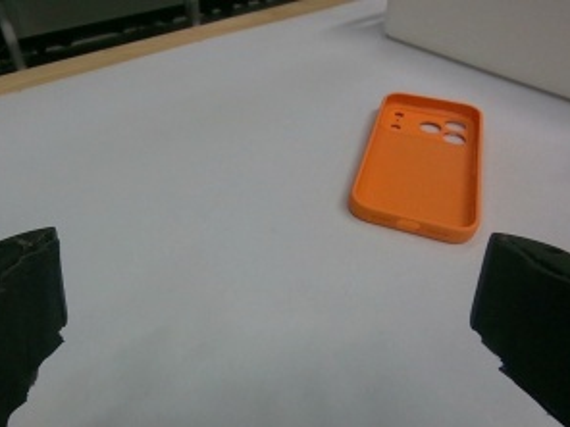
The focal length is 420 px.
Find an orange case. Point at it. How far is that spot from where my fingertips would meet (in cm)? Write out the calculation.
Where the fingertips would meet: at (264, 259), depth ≈ 11.4 cm
Orange case: at (416, 183), depth ≈ 28.0 cm
Ahead = object depth − fingertip depth = 28.0 − 11.4 = 16.6 cm
Right of the fingertips ≈ 11.6 cm
Down from the fingertips ≈ -4.0 cm
Distance = √(ahead² + right² + down²) = √(16.6² + 11.6² + (-4.0)²) = 20.6 cm
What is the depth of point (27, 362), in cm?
7.5
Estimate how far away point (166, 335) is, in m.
0.201
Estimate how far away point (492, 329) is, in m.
0.083
